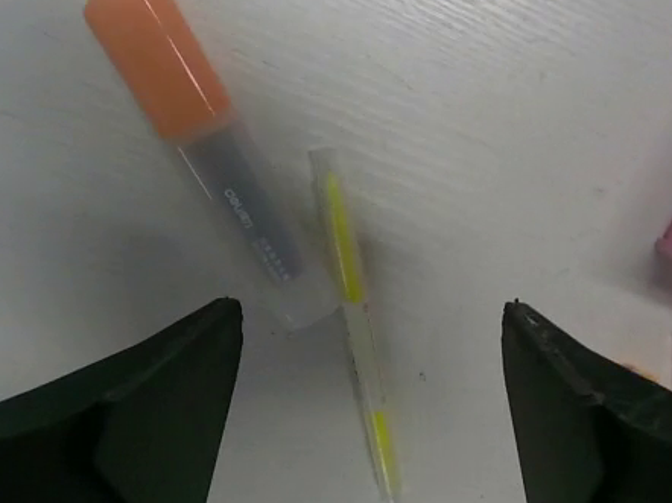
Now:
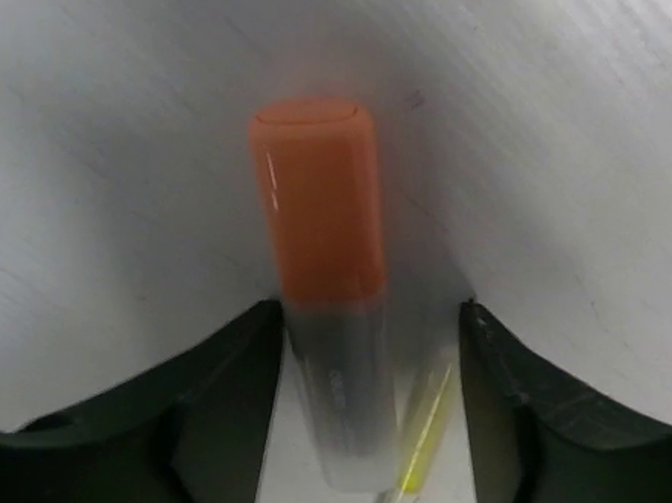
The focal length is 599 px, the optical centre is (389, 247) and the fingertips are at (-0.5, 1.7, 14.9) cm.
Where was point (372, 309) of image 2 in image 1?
[231, 122]
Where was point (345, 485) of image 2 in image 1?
[292, 312]
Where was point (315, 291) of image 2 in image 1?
[177, 121]
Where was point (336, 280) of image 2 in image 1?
[191, 103]
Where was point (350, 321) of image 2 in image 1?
[217, 136]
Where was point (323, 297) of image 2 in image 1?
[185, 124]
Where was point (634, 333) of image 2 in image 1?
[435, 81]
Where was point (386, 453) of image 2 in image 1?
[315, 268]
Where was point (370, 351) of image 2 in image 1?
[248, 163]
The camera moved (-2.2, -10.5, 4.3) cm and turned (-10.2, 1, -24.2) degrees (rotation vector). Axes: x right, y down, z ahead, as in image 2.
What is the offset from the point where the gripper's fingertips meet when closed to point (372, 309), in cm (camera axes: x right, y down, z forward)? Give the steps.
Match in image 1: (231, 122)
Lens distortion: small
With the camera's turn undone = (231, 122) rotated by (10.2, -1, 24.2) degrees = (302, -54)
Shift in y = -54 − 309 = -363 px
Pixels from centre = -54 − 247 = -301 px
Depth = (focal length × move down − pixels from centre × move ahead) / shift = (599 × (-10.5) − (-301) × 4.3) / (-363) = (-6289.5 − (-1294.3)) / (-363) = -4995.2 / (-363) = 13.8 cm
Right of the camera = (x − centre x) × depth / focal length = (372 − 389) × 13.8 / 599 = -0.4 cm
Down from the camera = (y − centre y) × depth / focal length = (309 − 247) × 13.8 / 599 = 1.4 cm
From the fingertips = (right, down, depth) − fingertips = (-0.4, 1.4, 13.8) − (-0.5, 1.7, 14.9) = (0.1, -0.3, -1.1) cm
Between the fingers? maybe
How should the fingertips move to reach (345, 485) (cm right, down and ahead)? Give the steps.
Match in image 1: (292, 312)
Lens distortion: small
With the camera's turn undone = (292, 312) rotated by (10.2, -1, 24.2) degrees = (285, 160)
Shift in y = 160 − 485 = -325 px
Pixels from centre = 160 − 247 = -87 px
Depth = (focal length × move down − pixels from centre × move ahead) / shift = (599 × (-10.5) − (-87) × 4.3) / (-325) = (-6289.5 − (-374.1)) / (-325) = -5915.4 / (-325) = 18.2 cm
Right of the camera = (x − centre x) × depth / focal length = (345 − 389) × 18.2 / 599 = -1.3 cm
Down from the camera = (y − centre y) × depth / focal length = (485 − 247) × 18.2 / 599 = 7.2 cm
From the fingertips = (right, down, depth) − fingertips = (-1.3, 7.2, 18.2) − (-0.5, 1.7, 14.9) = (-0.8, 5.5, 3.3) cm
Between the fingers? no
